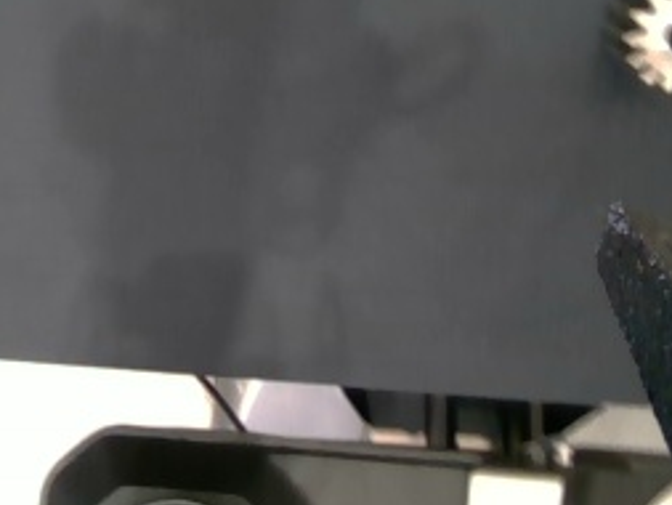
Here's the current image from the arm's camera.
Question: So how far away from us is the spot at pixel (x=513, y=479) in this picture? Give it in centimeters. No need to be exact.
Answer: Roughly 49 centimeters.

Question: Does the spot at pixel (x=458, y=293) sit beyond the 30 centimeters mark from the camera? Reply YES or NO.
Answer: YES.

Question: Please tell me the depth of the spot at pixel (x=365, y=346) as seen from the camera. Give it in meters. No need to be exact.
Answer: Roughly 0.40 meters.

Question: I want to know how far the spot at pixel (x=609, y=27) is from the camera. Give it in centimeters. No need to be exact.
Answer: Roughly 35 centimeters.

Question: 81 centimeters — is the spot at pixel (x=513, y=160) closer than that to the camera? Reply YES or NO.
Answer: YES.

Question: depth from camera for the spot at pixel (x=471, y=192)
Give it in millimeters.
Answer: Roughly 369 millimeters.

